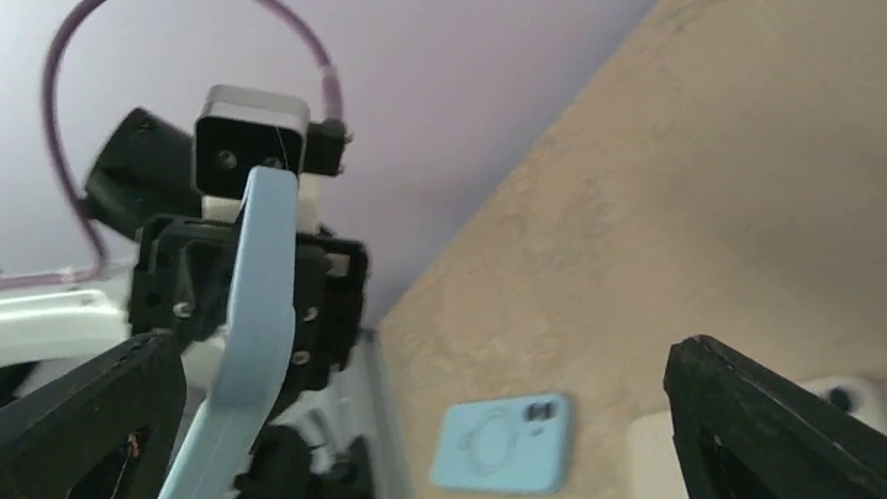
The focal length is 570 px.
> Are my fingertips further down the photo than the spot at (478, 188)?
Yes.
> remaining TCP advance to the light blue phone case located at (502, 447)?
About 10.1 in.
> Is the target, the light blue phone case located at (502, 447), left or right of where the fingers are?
Right.
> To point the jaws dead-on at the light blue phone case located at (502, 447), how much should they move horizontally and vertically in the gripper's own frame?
2.6 in to the right, then 13.8 in down.
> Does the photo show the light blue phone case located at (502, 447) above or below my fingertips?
Below.
